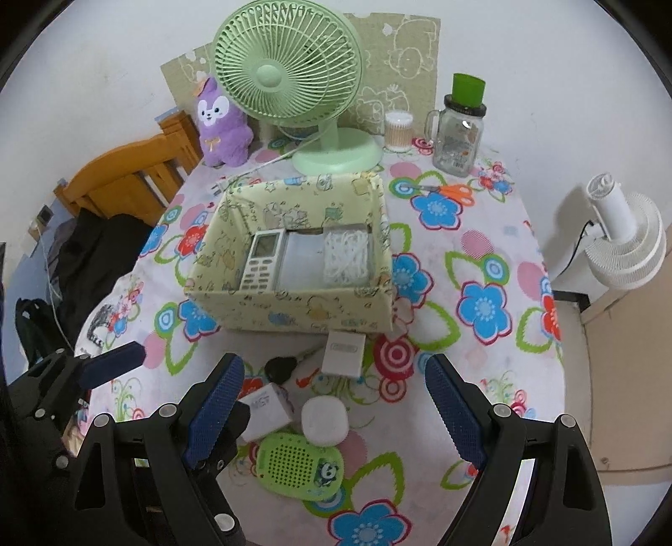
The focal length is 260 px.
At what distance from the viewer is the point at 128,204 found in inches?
28.26

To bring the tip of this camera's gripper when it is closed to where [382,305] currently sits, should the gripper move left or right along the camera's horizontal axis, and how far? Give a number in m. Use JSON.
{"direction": "right", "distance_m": 0.040}

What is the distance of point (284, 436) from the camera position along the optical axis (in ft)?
0.771

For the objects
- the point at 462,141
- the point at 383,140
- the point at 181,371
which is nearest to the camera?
the point at 181,371

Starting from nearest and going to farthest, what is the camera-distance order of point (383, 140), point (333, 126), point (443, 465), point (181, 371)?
1. point (443, 465)
2. point (181, 371)
3. point (333, 126)
4. point (383, 140)

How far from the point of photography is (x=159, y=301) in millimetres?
345

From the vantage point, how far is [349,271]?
0.988ft

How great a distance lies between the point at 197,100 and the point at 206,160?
0.153 m

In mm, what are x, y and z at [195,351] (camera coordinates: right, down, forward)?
(-184, 85, 299)

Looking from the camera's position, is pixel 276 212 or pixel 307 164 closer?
pixel 276 212

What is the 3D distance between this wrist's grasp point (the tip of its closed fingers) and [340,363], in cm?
12.9

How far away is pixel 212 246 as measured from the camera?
0.865ft

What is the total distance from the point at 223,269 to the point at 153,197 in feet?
2.387

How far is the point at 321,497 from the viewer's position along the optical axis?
198 millimetres

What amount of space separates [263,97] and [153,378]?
41.6cm

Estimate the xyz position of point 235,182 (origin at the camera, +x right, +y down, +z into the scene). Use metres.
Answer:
(-0.199, -0.211, 0.464)

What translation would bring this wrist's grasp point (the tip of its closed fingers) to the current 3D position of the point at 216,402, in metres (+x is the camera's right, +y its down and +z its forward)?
(-0.045, 0.007, -0.046)

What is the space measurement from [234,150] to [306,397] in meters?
0.488

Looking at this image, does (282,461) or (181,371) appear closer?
(282,461)

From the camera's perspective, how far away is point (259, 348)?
11.57 inches

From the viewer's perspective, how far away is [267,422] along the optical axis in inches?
8.98

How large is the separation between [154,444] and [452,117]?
48.0 centimetres

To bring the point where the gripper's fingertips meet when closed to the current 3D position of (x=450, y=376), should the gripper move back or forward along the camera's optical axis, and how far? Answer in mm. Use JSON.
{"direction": "back", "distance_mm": 38}

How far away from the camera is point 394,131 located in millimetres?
412

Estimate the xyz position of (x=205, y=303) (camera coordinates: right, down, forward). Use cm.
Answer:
(-12.8, 1.5, 23.4)

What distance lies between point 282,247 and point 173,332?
20.3cm
